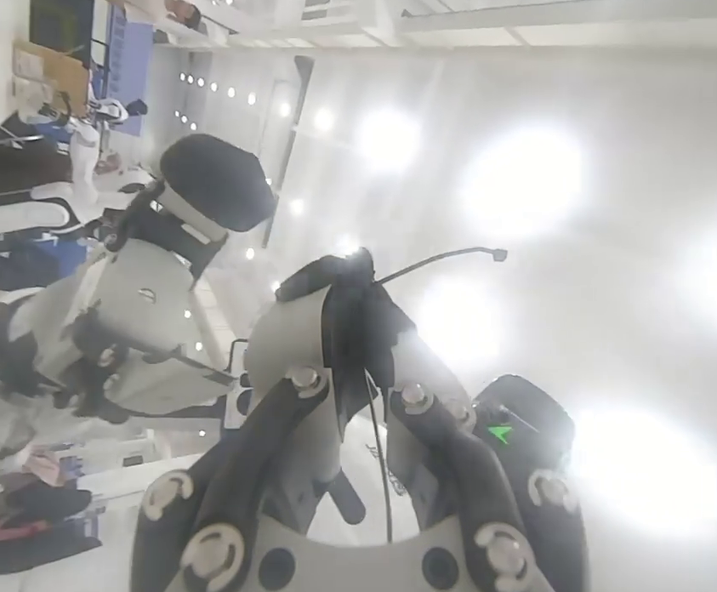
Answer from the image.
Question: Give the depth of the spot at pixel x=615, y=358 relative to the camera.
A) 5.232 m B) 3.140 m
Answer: B

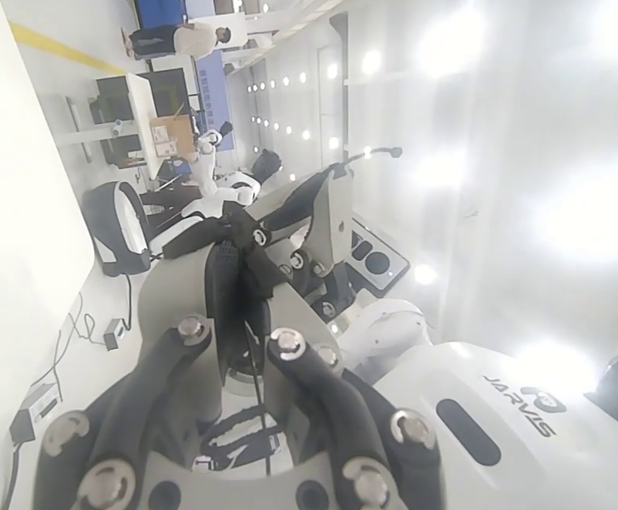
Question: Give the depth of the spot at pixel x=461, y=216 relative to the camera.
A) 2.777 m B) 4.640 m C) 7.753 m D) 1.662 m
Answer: B

